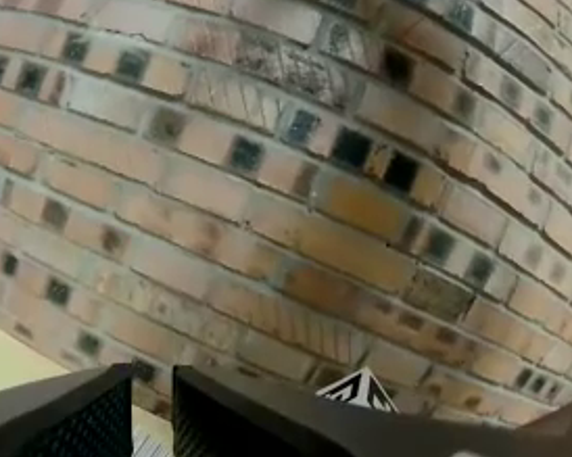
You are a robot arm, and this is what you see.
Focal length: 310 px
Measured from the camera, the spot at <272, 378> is 466 millimetres away.
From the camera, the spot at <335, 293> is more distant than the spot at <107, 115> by 98 millimetres.
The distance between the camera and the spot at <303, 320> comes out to 453 millimetres.
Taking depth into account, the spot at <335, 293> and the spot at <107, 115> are 393 millimetres apart.
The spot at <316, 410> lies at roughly 78 millimetres from the camera.
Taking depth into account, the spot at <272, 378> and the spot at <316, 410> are 428 millimetres apart.
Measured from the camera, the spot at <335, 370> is 478 millimetres away.
